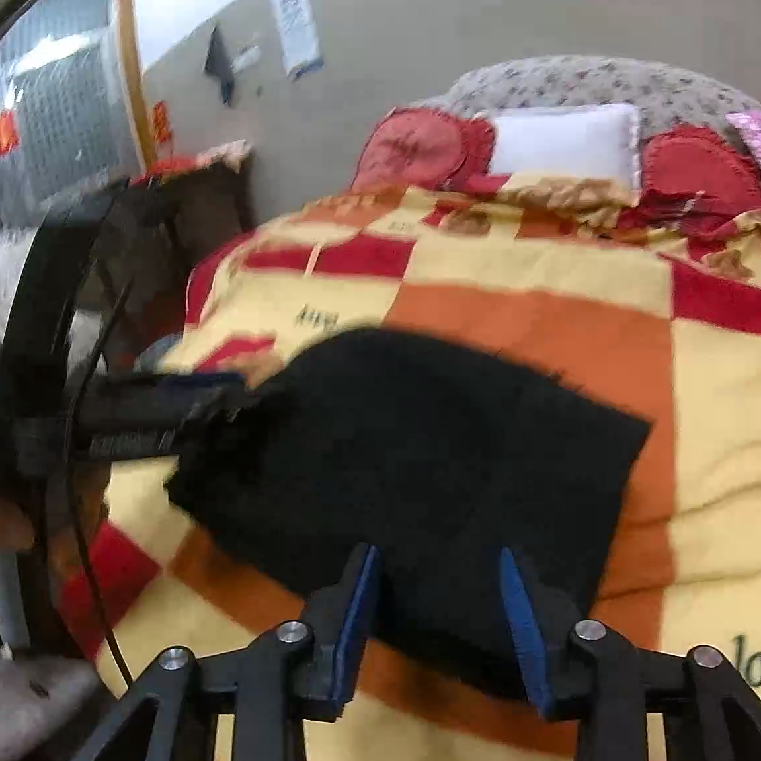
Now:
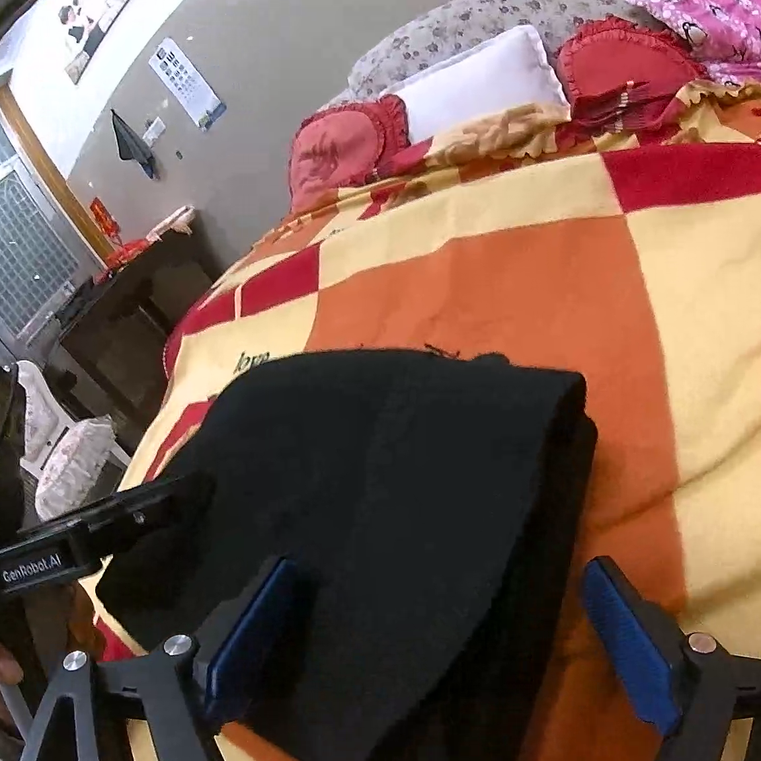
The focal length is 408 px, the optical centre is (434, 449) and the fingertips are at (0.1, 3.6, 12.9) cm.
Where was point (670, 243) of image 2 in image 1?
[700, 352]
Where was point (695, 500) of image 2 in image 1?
[681, 526]
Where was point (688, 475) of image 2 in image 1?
[680, 509]
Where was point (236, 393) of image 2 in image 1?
[338, 349]
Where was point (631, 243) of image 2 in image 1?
[672, 343]
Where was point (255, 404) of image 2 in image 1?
[358, 366]
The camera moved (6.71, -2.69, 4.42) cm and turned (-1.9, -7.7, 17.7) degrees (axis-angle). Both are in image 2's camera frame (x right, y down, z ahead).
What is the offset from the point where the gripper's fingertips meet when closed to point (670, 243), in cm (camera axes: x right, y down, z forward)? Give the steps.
In image 1: (700, 352)
Lens distortion: too large to triangulate
Depth by eye ≈ 18.6 cm
Right of the camera ≈ 13.7 cm
Down from the camera ≈ -12.0 cm
Offset = (right, down, depth) - fingertips = (13.7, -12.0, 18.6) - (0.1, 3.6, 12.9) = (13.6, -15.6, 5.7) cm
Is that point where the fingertips would close? no
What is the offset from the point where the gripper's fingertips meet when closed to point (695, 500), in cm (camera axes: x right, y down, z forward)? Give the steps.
In image 1: (681, 526)
Lens distortion: too large to triangulate
Depth by eye ≈ 11.4 cm
Right of the camera ≈ 8.6 cm
Down from the camera ≈ 1.7 cm
Offset = (right, down, depth) - fingertips = (8.6, 1.7, 11.4) - (0.1, 3.6, 12.9) = (8.5, -1.9, -1.5) cm
Is that point where the fingertips would close? no
